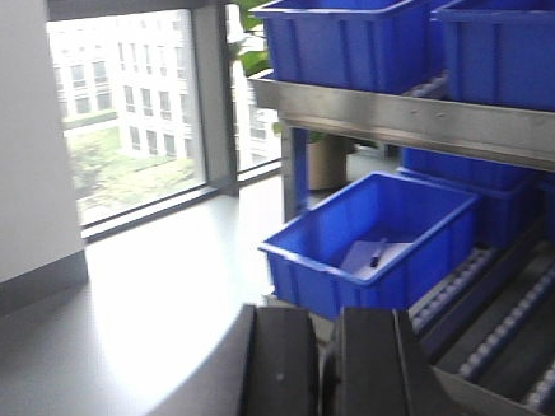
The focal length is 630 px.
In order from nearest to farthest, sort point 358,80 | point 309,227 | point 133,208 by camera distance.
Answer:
point 358,80
point 309,227
point 133,208

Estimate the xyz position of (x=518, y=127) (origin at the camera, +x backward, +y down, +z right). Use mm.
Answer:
(-998, -129, 387)

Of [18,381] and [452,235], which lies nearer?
[452,235]

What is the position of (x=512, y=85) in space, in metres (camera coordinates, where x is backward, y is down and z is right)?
(-0.974, -0.191, 0.367)

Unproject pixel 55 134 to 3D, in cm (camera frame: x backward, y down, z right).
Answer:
(-213.7, -24.6, -73.7)

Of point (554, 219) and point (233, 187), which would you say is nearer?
point (554, 219)

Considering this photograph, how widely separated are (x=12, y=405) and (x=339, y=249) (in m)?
0.986

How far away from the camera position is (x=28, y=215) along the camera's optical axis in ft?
7.000

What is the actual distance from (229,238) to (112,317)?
2.265 feet

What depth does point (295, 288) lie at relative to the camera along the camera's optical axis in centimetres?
144.4

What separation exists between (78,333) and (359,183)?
1.064 meters

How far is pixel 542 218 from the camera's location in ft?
6.133

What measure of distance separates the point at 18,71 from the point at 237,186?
1312 mm

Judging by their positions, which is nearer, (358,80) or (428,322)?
(358,80)

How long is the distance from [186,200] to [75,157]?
0.560 meters

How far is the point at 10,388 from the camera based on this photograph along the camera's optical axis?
1.811 metres

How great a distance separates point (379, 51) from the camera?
1.123 meters

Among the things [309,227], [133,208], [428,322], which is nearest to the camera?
[428,322]

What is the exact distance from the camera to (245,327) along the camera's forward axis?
103mm

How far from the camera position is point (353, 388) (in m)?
0.092

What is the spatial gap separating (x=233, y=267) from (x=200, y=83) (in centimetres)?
92.3

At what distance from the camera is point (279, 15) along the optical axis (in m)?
1.006

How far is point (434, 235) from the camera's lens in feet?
4.724
